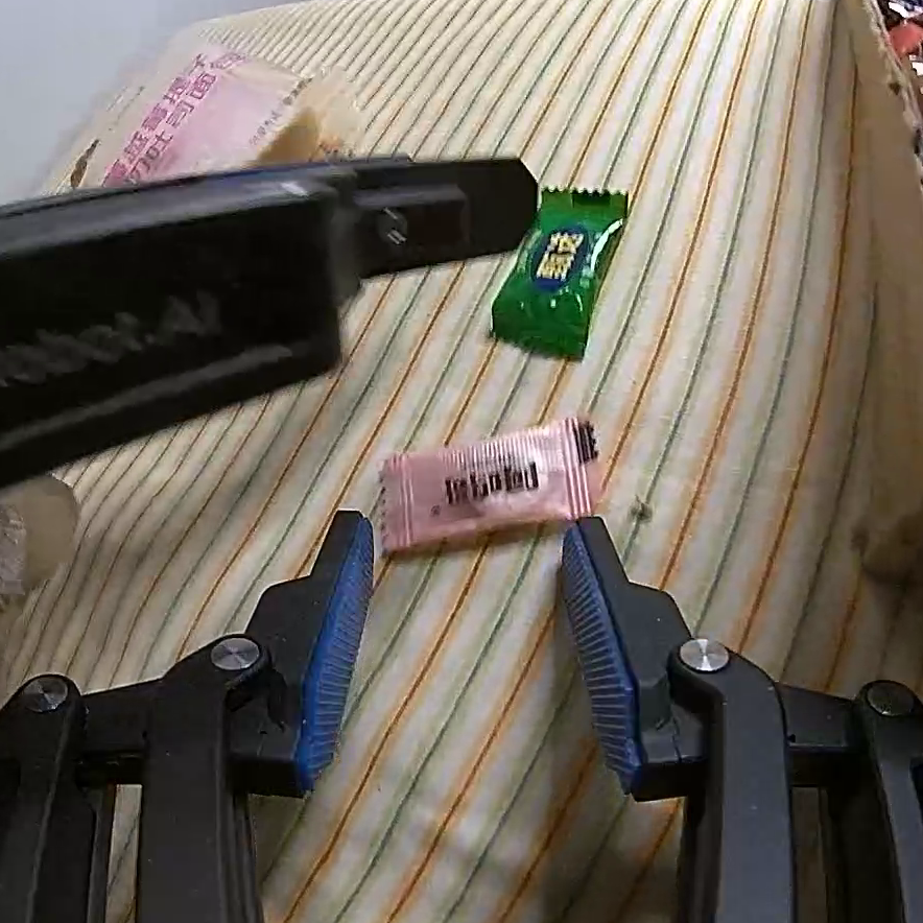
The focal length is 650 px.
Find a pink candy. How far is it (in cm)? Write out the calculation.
Location: (529, 476)
Edges: (384, 501), (591, 465)
Span in the image = √((591 - 384)² + (501 - 465)²) = 210 px
Real span ≈ 4.6 cm
Distance = focal length × real span / span in the image = 650 × 4.6 / 210 = 14.2 cm
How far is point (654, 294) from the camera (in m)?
0.147
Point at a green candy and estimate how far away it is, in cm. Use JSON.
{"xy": [547, 297], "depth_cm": 15.2}
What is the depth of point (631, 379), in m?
0.139
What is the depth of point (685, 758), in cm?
6.4
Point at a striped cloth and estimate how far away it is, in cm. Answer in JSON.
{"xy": [466, 891], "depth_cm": 9.2}
